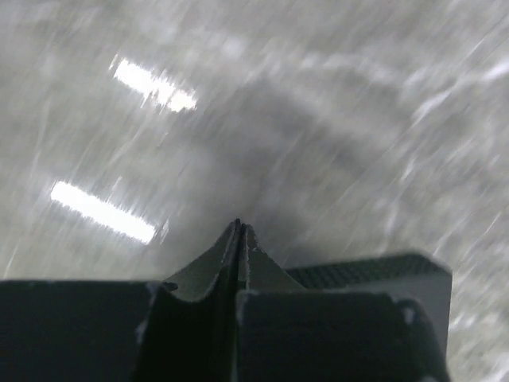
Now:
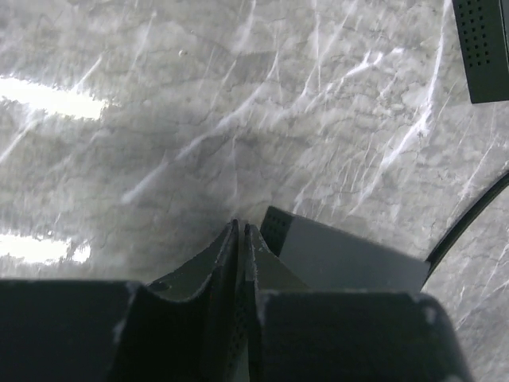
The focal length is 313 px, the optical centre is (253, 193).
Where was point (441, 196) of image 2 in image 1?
out of view
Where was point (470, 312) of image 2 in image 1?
out of view
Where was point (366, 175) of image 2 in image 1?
out of view
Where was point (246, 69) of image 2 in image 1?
hidden
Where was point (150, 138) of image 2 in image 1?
hidden
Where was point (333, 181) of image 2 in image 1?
out of view
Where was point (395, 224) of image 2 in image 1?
out of view
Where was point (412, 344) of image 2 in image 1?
on the gripper
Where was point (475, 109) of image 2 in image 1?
out of view
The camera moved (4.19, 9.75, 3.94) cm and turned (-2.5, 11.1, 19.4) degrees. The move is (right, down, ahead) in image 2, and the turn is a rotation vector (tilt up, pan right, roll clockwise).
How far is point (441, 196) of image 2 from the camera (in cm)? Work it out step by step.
In image 1: out of view, so can't triangulate
Depth: about 20.8 cm
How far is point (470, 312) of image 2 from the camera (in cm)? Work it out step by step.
In image 1: out of view, so can't triangulate
Depth: about 24.4 cm
